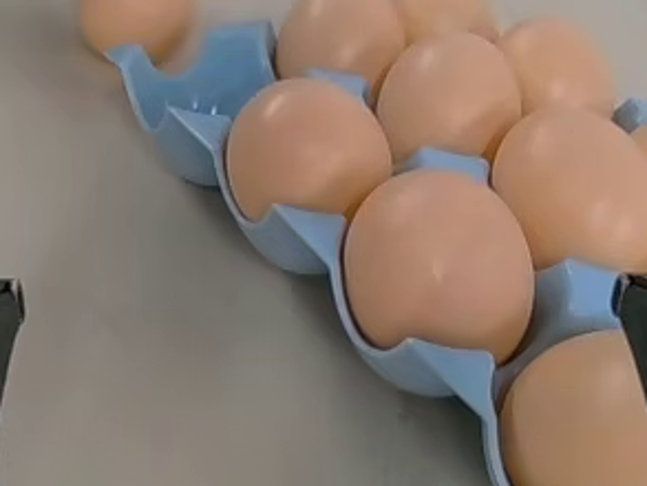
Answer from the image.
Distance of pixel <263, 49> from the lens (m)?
Around 0.274 m.

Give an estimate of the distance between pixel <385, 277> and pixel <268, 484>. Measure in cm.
My estimate is 5.0 cm.

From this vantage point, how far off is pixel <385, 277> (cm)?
Roughly 18.8 cm from the viewpoint.

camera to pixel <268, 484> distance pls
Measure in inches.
It's 7.2 in away.

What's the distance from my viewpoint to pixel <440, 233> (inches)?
7.4 in or so.

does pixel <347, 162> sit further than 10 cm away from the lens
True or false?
true

